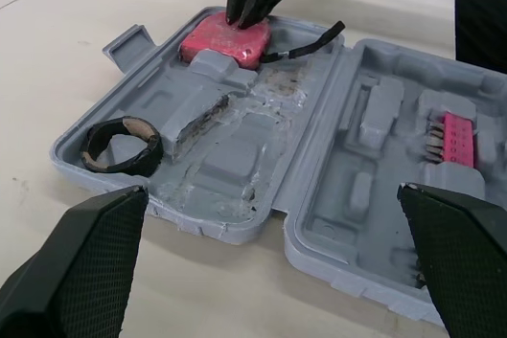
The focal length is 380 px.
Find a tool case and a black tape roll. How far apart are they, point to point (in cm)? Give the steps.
Tool case: pixel (313, 137), depth ≈ 21.6 cm
Black tape roll: pixel (143, 165), depth ≈ 20.3 cm
Gap in the image plane ≈ 9.5 cm
Depth gap = 21.6 - 20.3 = 1.3 cm
Distance = √(gap in the image plane² + depth gap²) = √(9.5² + 1.3²) = 9.6 cm
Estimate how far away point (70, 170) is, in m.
0.191
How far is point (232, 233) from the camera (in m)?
0.173
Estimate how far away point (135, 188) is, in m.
0.098
